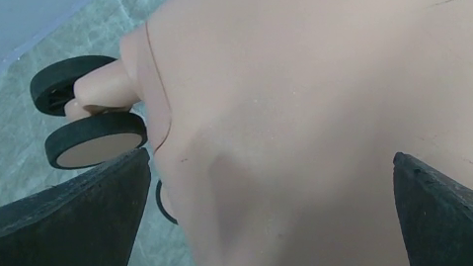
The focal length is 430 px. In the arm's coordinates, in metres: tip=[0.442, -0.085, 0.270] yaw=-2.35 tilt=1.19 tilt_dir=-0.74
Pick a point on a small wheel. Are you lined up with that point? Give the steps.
Small wheel: pixel (52, 82)
Where the gripper would land if lowered vertically: (280, 175)
Offset right in the picture ≈ -0.124 m
Offset up in the picture ≈ 0.052 m
Picture right, in the arm's axes = (cos(yaw), sin(yaw)) = (cos(-2.35), sin(-2.35)) = (-0.703, -0.711)
Picture up, in the arm's axes = (-sin(yaw), cos(yaw)) = (0.711, -0.703)
Move = offset right × picture right + offset up × picture up = -0.124 × (-0.703, -0.711) + 0.052 × (0.711, -0.703) = (0.124, 0.052) m
Goal = tip + move = (0.442, -0.085) + (0.124, 0.052) = (0.566, -0.033) m
Length of the move = √(0.124² + 0.052²) = 0.134 m
Lined up (within 0.02 m)? 0.134 ≥ 0.02, so no
